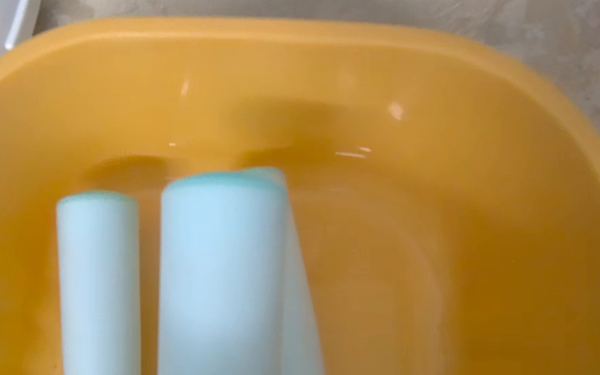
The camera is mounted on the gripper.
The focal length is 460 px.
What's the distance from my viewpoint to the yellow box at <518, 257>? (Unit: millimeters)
141 mm
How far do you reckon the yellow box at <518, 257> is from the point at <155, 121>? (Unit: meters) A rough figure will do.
0.11 m
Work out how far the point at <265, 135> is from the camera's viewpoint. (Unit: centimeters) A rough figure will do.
15 cm
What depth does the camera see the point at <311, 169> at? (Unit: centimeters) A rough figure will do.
17 cm
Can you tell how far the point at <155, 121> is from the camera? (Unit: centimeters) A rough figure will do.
14 cm
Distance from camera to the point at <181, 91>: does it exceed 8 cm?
Yes
